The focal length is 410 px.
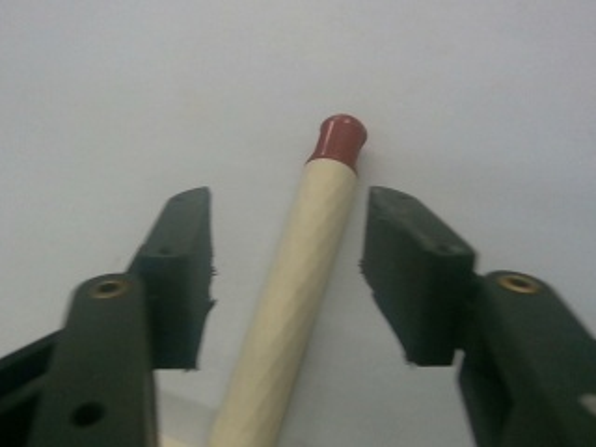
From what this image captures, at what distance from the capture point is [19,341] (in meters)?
0.160

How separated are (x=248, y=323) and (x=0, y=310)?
0.373 feet

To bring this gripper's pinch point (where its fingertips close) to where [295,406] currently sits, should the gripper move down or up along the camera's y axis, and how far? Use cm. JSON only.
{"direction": "down", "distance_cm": 5.8}

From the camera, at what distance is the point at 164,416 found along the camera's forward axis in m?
0.141

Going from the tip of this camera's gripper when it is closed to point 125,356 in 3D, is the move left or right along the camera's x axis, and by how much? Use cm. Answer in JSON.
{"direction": "left", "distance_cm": 2.3}

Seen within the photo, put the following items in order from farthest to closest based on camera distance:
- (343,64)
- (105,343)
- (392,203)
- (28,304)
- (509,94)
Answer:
1. (343,64)
2. (509,94)
3. (28,304)
4. (392,203)
5. (105,343)

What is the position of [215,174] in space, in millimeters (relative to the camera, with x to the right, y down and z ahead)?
(-42, -25, 201)

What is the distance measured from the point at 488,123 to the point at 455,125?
0.050ft

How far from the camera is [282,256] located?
15.9 cm

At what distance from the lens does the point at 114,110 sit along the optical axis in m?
0.234

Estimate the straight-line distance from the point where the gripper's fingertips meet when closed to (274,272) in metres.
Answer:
0.047

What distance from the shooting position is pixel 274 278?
0.156 meters

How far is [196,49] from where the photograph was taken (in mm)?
259

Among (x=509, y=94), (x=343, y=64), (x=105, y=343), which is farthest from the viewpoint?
(x=343, y=64)

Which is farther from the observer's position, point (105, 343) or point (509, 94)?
point (509, 94)

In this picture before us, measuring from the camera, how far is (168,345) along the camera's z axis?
0.256ft

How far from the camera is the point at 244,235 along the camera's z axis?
18.1 centimetres

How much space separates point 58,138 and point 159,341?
0.200m

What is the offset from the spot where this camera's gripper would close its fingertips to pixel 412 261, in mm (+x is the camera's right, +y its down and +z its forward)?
(25, 1, -29)

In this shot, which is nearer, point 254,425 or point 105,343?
point 105,343

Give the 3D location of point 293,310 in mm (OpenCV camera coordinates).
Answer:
(-2, 32, 150)

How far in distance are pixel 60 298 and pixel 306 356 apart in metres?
0.111

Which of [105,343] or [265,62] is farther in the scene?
[265,62]

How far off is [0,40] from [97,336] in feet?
1.125

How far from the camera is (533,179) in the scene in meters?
0.186

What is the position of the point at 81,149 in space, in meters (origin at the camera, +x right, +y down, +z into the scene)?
(-0.123, -0.042, 0.218)
